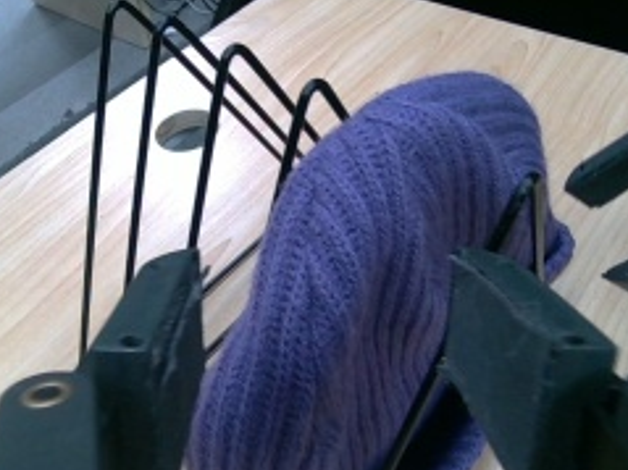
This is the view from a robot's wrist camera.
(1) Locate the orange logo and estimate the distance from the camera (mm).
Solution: There isn't an orange logo in this view.
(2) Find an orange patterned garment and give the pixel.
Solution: I can't tell, because I don't see any orange patterned garment.
(3) Please compute the straight-line distance between the hat @ (382, 287) and the spot at pixel (413, 387).
Solution: About 54 mm.
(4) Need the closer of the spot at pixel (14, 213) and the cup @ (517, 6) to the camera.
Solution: No cup in view, so I can't say.
(5) Which is the more faraway one, the spot at pixel (387, 424) or the spot at pixel (306, 64)?
Solution: That would be the spot at pixel (306, 64).
